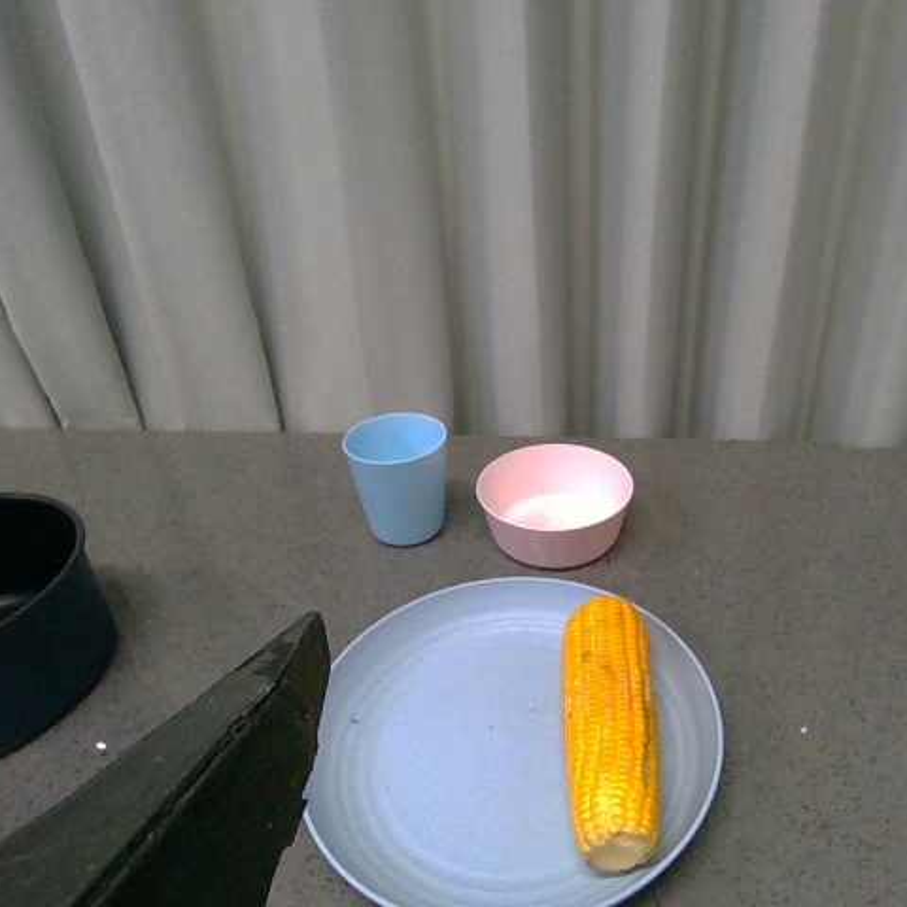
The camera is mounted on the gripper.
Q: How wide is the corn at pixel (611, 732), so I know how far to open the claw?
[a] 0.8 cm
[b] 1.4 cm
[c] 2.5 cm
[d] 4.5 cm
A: [d] 4.5 cm
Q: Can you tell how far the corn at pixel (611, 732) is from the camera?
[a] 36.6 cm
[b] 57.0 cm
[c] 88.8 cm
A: [a] 36.6 cm
